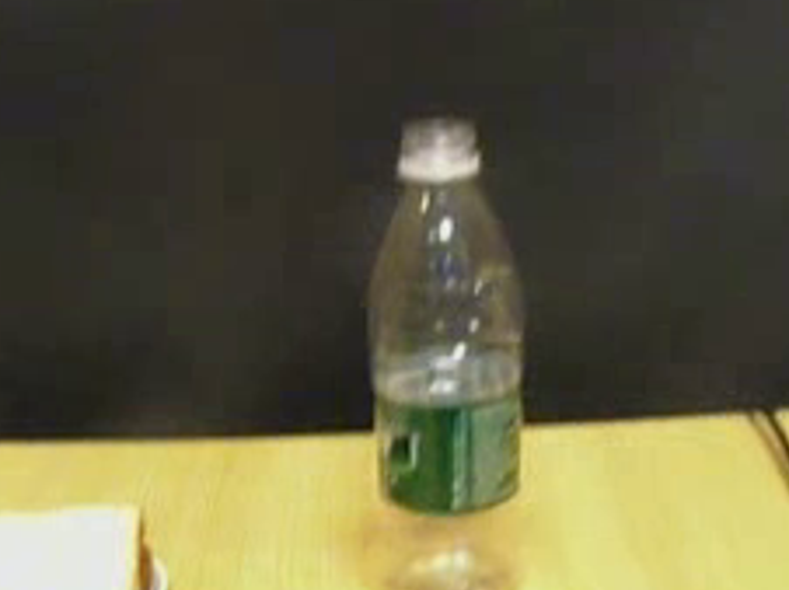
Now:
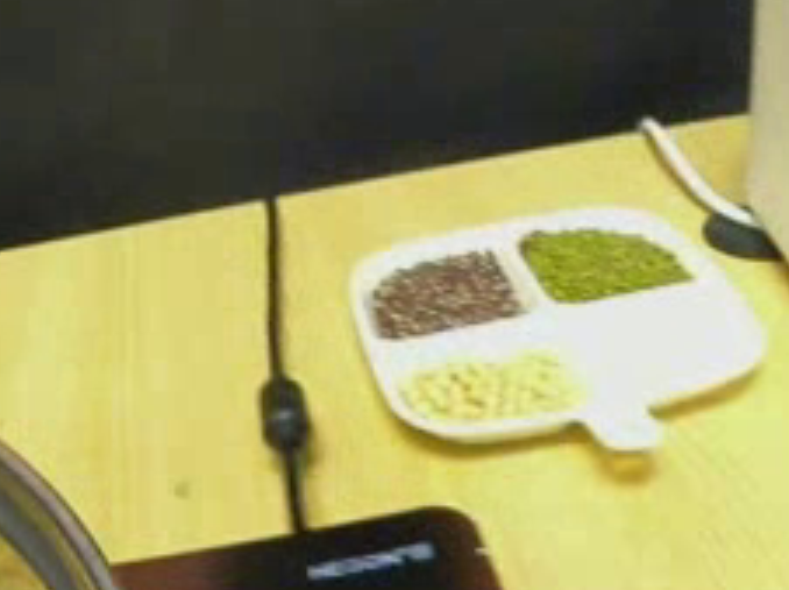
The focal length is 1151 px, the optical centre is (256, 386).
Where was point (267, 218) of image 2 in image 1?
[765, 432]
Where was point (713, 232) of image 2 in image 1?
out of view
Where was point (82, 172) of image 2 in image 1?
[563, 358]
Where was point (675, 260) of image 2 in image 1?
out of view
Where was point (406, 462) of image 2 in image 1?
out of view
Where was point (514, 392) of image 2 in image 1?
out of view
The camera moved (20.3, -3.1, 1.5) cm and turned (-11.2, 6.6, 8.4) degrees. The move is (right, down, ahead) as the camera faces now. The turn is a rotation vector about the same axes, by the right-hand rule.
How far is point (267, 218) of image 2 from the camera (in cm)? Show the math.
Same point in image 1: (765, 432)
Lens distortion: too large to triangulate
Estimated depth ~ 61.5 cm
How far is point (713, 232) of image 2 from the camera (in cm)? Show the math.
Same point in image 1: out of view, so can't triangulate
Estimated depth ~ 50.2 cm
